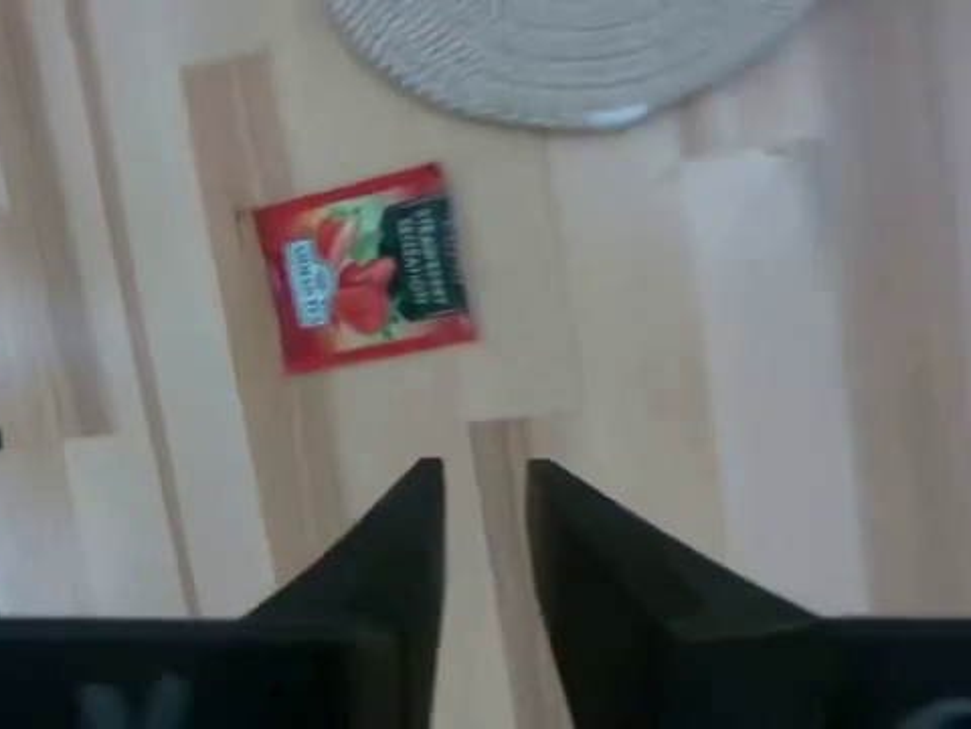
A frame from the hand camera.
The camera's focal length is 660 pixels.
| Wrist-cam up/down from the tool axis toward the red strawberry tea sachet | up |
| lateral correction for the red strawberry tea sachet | left |
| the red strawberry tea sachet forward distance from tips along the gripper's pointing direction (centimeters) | 15 |
